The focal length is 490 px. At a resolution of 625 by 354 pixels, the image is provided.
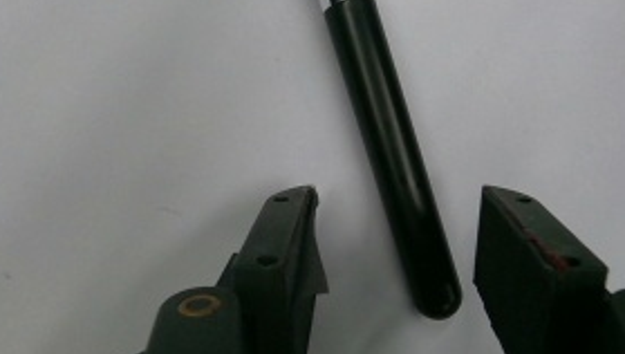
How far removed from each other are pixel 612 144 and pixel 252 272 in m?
0.105

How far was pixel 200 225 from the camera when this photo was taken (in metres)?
0.114

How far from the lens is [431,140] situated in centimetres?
11.9

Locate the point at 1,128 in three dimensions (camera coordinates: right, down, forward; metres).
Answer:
(-0.067, -0.010, 0.110)

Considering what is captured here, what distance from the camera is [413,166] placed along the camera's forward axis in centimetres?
10.8

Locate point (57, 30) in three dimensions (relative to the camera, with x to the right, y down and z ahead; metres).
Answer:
(-0.055, -0.032, 0.112)

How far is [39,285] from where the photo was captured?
0.111 metres

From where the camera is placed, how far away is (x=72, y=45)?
0.367 ft

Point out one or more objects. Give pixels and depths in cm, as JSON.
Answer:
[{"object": "makeup brush", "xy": [386, 135], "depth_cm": 10.8}]

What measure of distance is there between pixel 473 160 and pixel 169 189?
7.3 centimetres

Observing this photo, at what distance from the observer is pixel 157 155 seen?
113 millimetres

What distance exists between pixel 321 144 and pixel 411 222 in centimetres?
2.8

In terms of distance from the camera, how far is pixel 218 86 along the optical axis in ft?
0.376

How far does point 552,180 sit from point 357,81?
5.8 centimetres

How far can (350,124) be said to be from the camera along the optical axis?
11.7cm
